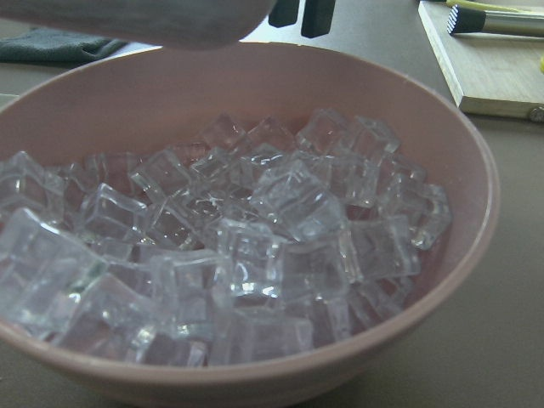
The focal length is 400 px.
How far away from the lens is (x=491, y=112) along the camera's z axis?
0.36 metres

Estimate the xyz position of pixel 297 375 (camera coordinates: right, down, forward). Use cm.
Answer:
(0.6, 4.1, 9.6)

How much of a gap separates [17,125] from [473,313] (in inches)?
9.66

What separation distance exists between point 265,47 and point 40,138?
131 millimetres

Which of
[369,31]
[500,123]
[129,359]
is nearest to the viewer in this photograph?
[129,359]

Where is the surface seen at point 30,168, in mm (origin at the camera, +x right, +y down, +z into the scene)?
(-108, -17, 176)

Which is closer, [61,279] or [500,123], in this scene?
[61,279]

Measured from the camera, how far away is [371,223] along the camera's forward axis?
0.546 feet

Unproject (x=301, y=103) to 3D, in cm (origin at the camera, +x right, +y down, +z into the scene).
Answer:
(1.8, -6.3, 24.1)

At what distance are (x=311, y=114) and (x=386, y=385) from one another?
152mm

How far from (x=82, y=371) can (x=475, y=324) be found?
18.9 centimetres

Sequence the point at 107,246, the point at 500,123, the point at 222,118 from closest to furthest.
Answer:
1. the point at 107,246
2. the point at 222,118
3. the point at 500,123

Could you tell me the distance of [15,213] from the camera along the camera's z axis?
144 mm

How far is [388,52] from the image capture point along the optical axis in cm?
48.5

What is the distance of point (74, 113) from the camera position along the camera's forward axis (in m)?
0.21

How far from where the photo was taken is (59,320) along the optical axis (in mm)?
126

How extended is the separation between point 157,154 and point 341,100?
4.26 inches

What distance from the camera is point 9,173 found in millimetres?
169

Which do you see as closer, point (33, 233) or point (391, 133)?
point (33, 233)

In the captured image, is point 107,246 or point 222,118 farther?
point 222,118

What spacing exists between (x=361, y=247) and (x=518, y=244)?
0.15 meters

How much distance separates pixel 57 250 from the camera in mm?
143

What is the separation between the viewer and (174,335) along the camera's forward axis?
13.5 centimetres
